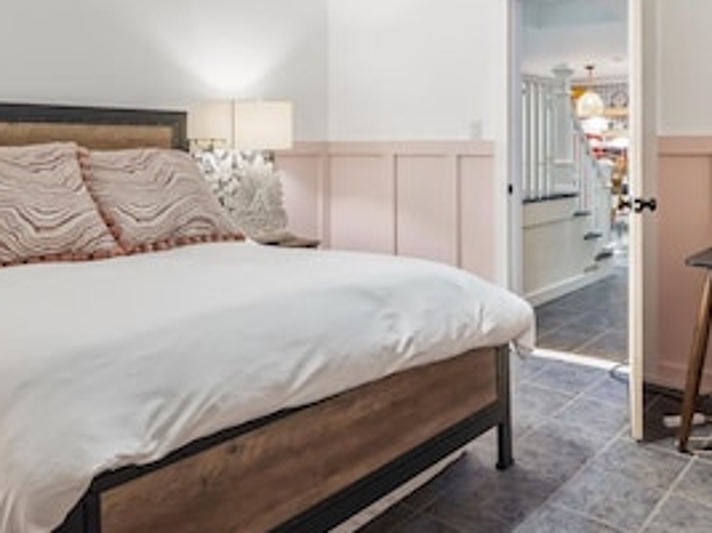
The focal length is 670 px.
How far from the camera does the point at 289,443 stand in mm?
1860

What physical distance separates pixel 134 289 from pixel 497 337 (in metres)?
1.20

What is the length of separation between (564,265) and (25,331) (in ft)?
15.0

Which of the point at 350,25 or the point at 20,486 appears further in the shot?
the point at 350,25

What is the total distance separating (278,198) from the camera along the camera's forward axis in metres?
4.63

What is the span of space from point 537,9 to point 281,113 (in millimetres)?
2517

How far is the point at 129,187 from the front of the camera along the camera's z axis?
10.1 feet

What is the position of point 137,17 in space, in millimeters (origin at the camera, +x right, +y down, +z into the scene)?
(-1213, -1434, 3757)

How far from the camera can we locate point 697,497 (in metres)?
2.36

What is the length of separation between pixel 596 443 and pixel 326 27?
11.1 feet

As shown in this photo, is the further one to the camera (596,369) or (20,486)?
(596,369)

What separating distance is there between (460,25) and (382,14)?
0.67m

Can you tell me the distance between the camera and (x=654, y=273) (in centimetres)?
332

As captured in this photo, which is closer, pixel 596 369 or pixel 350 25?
pixel 596 369

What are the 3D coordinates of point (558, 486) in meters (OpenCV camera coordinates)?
(0.75, 0.76, 2.49)

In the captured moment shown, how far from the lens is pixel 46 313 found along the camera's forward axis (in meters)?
1.83

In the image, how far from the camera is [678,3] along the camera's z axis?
3.02 m

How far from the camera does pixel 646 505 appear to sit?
234 centimetres

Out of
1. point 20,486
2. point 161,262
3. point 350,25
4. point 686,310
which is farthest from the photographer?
point 350,25

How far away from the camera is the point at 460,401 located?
96.1 inches

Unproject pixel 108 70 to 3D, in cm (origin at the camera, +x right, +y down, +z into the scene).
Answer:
(-133, -110, 371)

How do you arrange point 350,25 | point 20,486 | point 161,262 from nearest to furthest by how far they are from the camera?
point 20,486, point 161,262, point 350,25

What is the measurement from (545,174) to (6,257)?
454 cm
